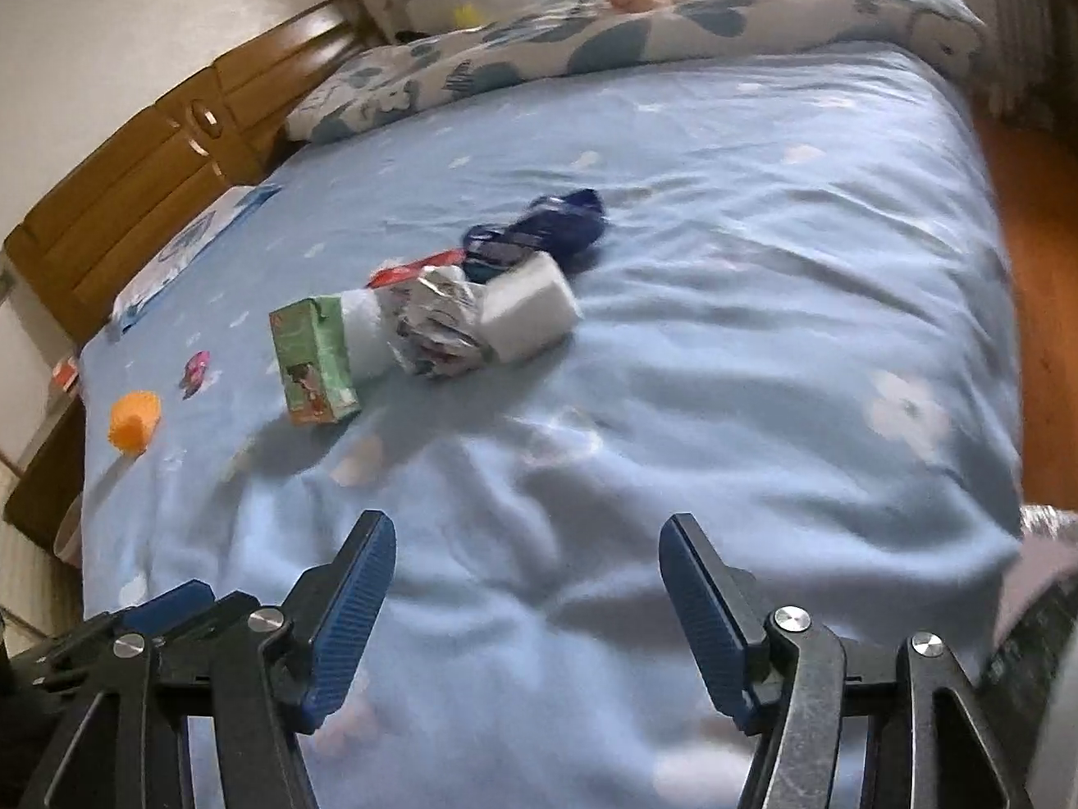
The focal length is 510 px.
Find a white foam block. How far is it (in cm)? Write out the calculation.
Position in the image: (527, 312)
Endpoints: (482, 336), (567, 284)
Span in pixels = sqrt((567 - 482)^2 + (336 - 284)^2) = 100 px
Physical span ≈ 5.2 cm
Depth = focal length * physical span / span in pixels = 510 * 5.2 / 100 = 26.5 cm
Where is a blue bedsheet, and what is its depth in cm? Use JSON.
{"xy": [792, 356], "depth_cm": 19.2}
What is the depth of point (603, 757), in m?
0.12
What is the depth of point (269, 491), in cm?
29.9
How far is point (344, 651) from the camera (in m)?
0.08
